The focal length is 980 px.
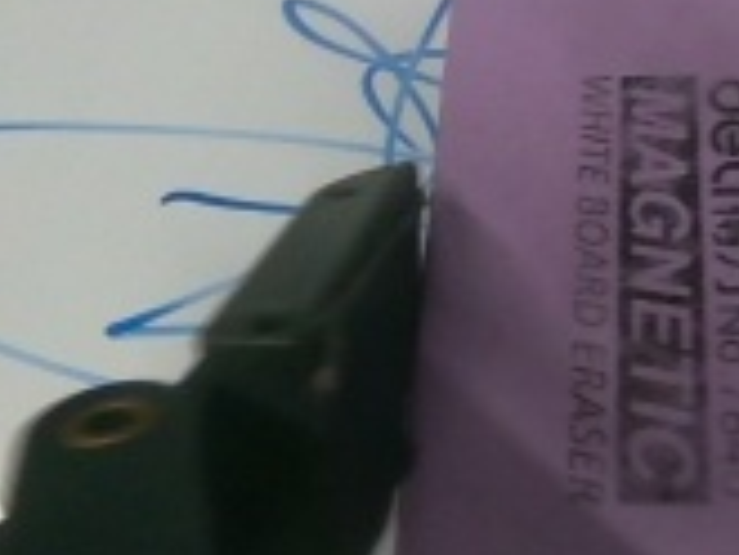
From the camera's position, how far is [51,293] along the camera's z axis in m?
0.150

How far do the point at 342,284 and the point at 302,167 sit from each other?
72 mm

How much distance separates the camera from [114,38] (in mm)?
166

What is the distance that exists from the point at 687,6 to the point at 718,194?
20 mm

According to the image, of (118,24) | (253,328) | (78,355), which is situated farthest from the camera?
(118,24)

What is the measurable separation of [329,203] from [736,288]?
1.45 inches

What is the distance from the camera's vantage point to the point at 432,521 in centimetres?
8.2

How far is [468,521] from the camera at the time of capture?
81 mm

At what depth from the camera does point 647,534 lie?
7.6 cm

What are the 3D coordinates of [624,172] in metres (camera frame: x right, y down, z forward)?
(0.023, -0.009, 0.085)

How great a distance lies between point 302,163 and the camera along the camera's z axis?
0.146m

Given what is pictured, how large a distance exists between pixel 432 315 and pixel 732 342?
0.086 ft

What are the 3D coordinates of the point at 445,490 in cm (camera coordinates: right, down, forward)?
(0.7, 1.7, 8.2)

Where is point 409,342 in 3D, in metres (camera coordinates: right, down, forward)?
(0.004, 0.005, 0.086)

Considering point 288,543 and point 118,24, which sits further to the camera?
point 118,24

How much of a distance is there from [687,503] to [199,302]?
83 mm

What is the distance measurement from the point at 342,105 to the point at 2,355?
5.8 centimetres

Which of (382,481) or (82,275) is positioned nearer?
(382,481)

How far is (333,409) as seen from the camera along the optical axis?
0.235ft

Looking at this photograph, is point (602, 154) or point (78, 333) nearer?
point (602, 154)

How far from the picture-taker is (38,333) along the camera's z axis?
0.486 feet

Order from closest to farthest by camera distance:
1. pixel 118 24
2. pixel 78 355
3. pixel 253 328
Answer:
1. pixel 253 328
2. pixel 78 355
3. pixel 118 24

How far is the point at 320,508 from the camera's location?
0.073 m
